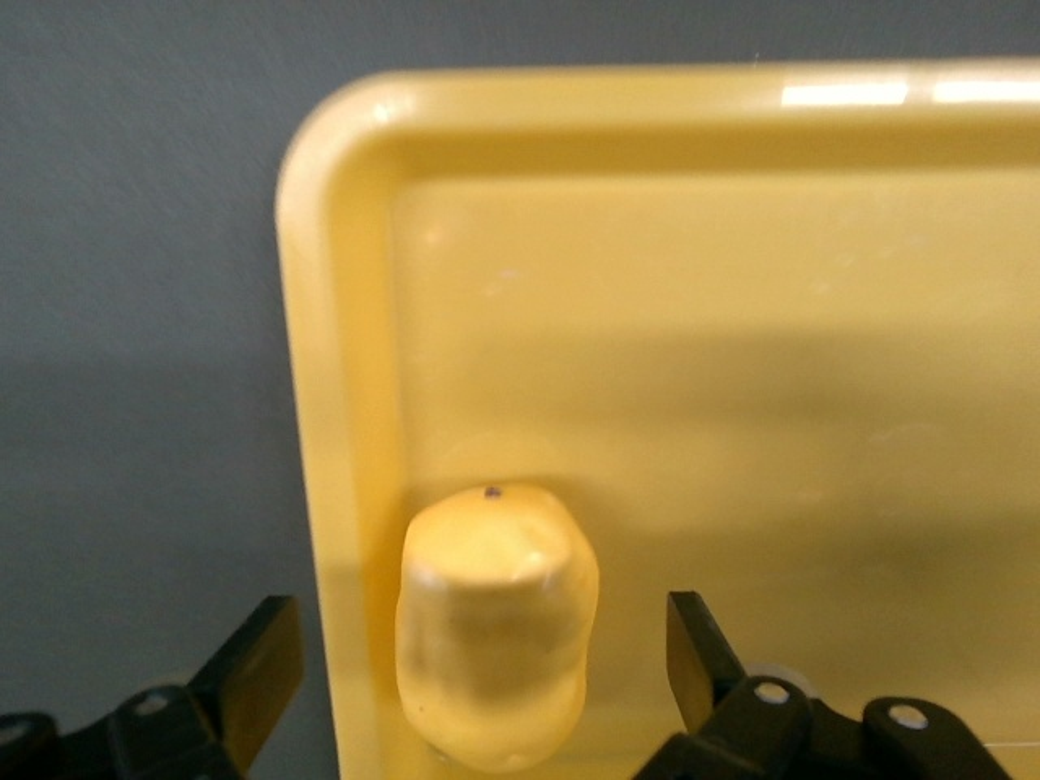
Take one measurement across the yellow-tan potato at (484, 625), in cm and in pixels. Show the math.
Physical span ≈ 6.0 cm
Edge pixels: (395, 616), (590, 637)
Span in pixels = √((590 - 395)² + (637 - 616)²) = 196 px
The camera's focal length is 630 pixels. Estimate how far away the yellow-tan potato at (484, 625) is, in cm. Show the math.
Depth = focal length · physical span / span in pixels = 630 · 6.0 / 196 = 19.3 cm
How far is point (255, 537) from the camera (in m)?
0.22
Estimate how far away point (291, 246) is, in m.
0.17
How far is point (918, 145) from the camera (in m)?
0.19
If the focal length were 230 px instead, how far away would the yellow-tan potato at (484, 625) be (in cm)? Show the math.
Depth = focal length · physical span / span in pixels = 230 · 6.0 / 196 = 7.0 cm
